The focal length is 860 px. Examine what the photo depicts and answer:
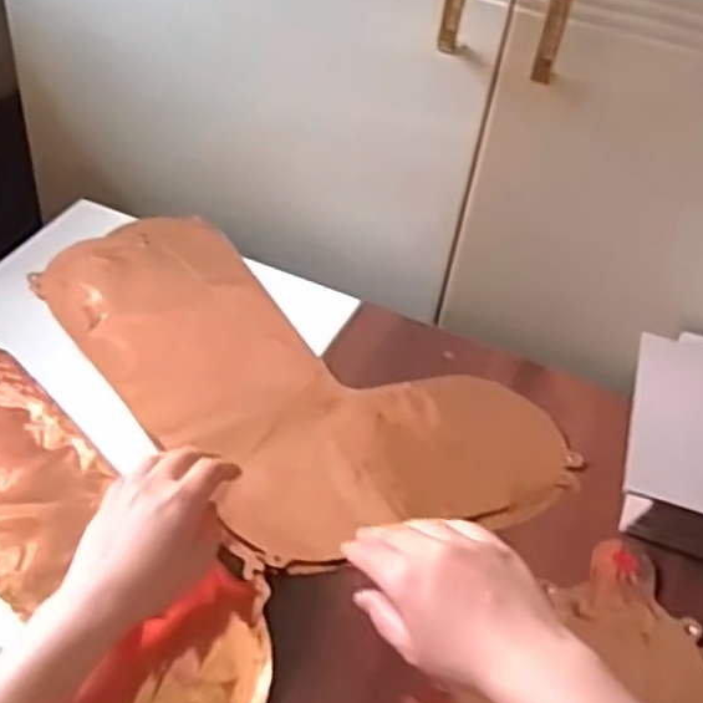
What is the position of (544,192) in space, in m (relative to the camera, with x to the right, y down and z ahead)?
(0.144, -0.118, 0.670)

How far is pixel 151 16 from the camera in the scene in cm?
78.5

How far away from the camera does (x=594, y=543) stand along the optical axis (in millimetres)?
573

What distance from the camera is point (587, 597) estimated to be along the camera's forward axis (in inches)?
21.24

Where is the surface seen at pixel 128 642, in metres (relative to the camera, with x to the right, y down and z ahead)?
(-0.135, 0.177, 0.504)

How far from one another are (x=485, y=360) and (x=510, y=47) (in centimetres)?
23.2

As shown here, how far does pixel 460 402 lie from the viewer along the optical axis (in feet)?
2.136

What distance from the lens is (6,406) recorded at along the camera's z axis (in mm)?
593

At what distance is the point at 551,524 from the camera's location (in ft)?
1.903

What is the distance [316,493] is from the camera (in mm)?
575

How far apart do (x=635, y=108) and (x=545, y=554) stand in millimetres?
328

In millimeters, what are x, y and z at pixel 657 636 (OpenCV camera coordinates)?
(185, 175, 527)

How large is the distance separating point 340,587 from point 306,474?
101 mm

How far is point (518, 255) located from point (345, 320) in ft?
0.479

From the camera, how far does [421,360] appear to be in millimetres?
697

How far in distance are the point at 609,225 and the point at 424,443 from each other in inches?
8.80

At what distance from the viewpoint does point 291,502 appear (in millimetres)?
566
